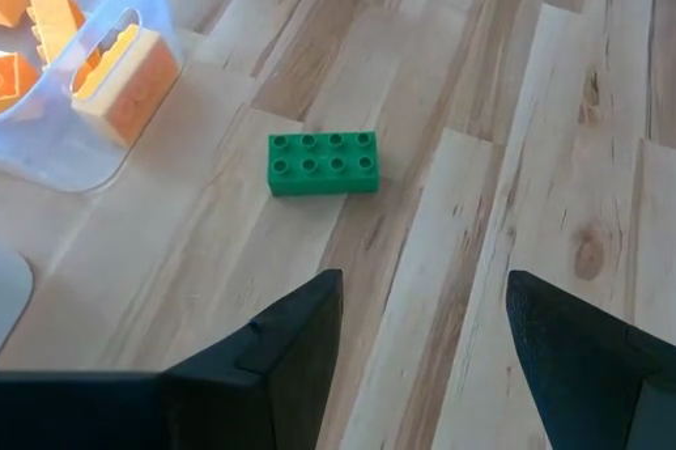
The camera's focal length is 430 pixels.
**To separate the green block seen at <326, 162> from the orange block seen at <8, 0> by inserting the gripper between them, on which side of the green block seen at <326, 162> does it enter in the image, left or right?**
Left.

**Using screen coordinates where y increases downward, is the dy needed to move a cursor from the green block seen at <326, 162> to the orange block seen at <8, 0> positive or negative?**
Negative.

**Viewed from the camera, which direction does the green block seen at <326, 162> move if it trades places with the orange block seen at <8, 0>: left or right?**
Left.

